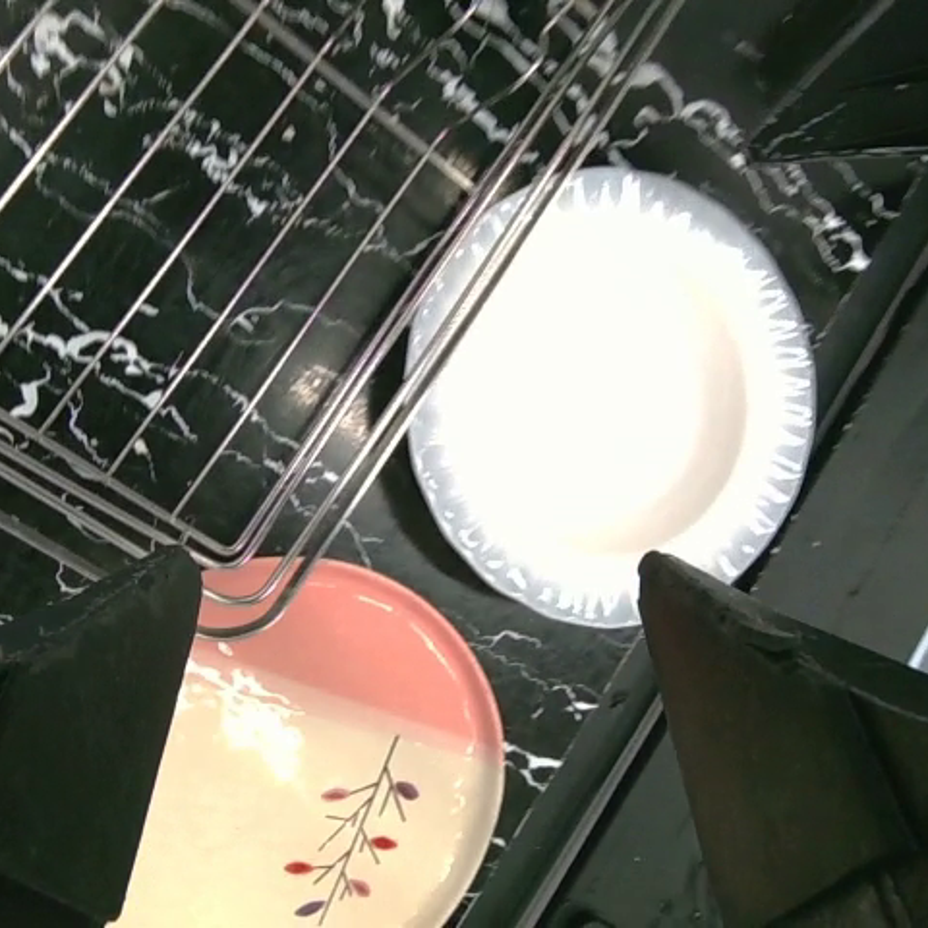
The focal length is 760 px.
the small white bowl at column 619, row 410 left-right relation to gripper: right
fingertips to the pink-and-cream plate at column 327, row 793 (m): 0.238
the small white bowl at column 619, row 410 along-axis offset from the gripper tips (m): 0.182
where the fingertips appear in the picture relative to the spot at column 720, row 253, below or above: below
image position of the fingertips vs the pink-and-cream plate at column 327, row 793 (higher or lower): higher
